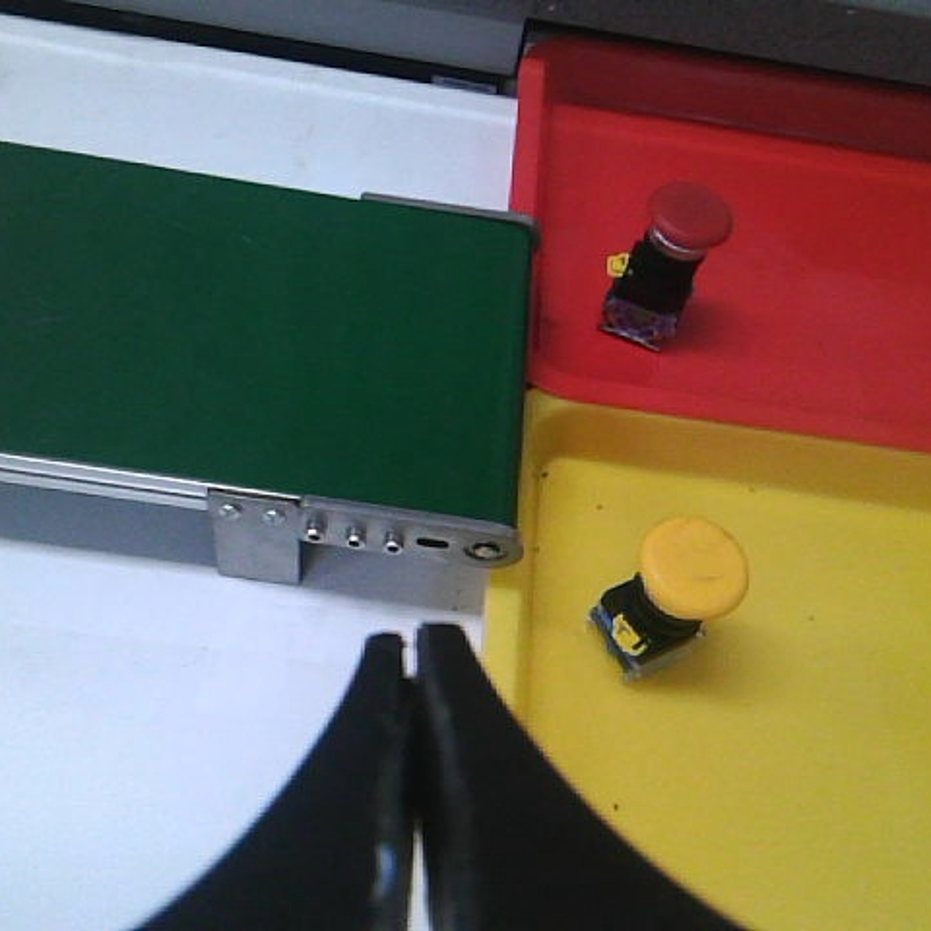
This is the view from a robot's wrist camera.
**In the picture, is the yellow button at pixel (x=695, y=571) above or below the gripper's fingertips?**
above

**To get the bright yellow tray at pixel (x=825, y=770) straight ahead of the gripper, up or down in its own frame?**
down

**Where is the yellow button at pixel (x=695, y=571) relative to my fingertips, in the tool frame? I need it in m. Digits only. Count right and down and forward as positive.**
(0.094, 0.085, 0.194)

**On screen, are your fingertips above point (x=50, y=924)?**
yes

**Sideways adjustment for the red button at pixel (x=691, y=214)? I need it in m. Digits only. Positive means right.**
0.117

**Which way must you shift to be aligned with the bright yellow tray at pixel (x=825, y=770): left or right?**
right

